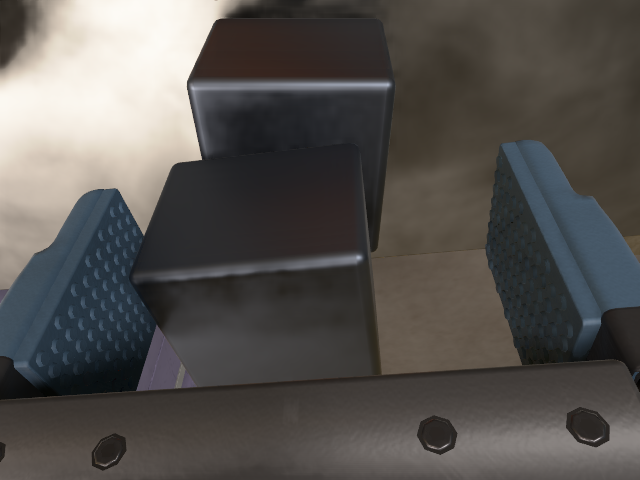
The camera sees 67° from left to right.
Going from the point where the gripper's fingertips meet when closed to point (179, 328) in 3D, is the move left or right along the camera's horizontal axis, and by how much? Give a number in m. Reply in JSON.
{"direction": "left", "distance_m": 0.036}

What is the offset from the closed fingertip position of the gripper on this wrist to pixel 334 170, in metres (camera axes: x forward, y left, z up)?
(0.004, -0.006, 0.015)

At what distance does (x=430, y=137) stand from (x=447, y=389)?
156mm

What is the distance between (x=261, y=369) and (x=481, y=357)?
1.880 meters

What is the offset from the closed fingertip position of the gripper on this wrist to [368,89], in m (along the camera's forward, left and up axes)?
(0.004, -0.016, 0.037)

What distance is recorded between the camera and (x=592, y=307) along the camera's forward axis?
0.254 feet

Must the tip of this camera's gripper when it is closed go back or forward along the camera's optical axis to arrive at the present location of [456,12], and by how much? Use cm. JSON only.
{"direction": "forward", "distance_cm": 3.7}

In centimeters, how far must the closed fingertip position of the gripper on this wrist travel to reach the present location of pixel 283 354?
4.0

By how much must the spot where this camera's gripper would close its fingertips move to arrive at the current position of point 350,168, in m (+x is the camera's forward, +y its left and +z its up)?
(0.004, -0.011, 0.015)

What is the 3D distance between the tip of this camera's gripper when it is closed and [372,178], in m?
0.035

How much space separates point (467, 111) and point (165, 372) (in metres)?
0.780

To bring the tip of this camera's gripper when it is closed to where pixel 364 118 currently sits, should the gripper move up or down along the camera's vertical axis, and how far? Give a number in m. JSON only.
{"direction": "up", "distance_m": 0.031}

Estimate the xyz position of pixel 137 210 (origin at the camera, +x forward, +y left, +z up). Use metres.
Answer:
(0.234, 0.089, 0.014)

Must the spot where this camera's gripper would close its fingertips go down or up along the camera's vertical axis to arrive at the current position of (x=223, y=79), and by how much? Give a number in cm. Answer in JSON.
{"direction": "up", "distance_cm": 4.0}

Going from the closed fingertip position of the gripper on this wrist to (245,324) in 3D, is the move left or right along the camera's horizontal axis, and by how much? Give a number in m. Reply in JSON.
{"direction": "left", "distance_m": 0.018}

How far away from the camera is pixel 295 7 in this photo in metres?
0.167

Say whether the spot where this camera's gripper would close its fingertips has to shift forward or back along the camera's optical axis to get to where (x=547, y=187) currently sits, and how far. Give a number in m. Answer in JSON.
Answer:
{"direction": "back", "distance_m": 0.033}

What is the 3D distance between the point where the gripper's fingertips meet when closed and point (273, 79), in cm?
4.2

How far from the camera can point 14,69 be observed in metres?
0.185

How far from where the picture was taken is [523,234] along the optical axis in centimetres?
10.0
